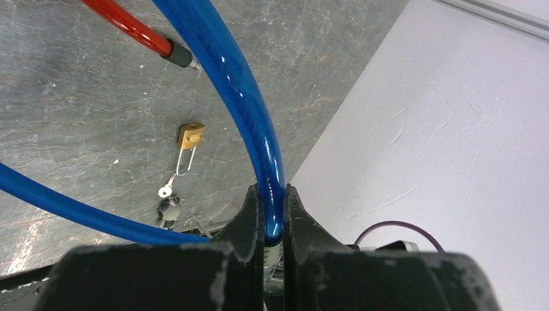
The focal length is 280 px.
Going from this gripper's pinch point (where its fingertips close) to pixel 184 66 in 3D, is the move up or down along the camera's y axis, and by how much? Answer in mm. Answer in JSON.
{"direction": "up", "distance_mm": 99}

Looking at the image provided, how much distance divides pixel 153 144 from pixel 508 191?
29.99 inches

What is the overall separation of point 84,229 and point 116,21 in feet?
0.697

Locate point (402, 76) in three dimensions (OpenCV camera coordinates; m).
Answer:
(0.328, -0.213, 0.743)

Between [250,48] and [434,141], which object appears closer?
[250,48]

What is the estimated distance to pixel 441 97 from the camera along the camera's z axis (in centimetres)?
70.8

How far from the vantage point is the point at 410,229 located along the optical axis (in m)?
0.720

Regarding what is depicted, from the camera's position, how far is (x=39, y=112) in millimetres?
191

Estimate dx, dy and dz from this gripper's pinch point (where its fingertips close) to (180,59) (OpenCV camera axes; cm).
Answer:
(-8.2, -10.1, 9.0)

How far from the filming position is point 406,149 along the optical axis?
73.2 centimetres

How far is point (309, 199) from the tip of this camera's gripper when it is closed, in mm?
687

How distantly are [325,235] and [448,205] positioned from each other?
0.739 m

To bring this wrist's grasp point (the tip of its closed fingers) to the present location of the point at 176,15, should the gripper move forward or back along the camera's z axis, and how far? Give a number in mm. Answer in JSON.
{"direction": "back", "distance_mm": 72}

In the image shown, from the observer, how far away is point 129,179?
294 millimetres

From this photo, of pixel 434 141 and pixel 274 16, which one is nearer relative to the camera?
pixel 274 16

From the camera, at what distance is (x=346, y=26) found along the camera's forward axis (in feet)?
1.633

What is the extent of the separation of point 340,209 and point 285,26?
1.828 ft

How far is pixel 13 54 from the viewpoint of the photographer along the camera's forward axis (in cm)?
16.4

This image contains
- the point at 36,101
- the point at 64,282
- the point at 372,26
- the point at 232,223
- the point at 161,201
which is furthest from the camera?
the point at 372,26

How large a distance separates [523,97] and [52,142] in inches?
34.20

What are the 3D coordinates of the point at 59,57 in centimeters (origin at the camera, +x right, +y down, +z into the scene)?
(-14.4, -6.5, 18.2)

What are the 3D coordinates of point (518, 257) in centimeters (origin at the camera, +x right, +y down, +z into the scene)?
(54.7, 23.1, 63.6)

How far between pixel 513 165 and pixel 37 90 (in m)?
0.847

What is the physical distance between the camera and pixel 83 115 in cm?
21.7

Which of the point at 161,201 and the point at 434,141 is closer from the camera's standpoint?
the point at 161,201

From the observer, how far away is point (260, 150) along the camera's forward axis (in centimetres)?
10.5

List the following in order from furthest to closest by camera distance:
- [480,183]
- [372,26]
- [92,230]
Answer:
[480,183]
[372,26]
[92,230]
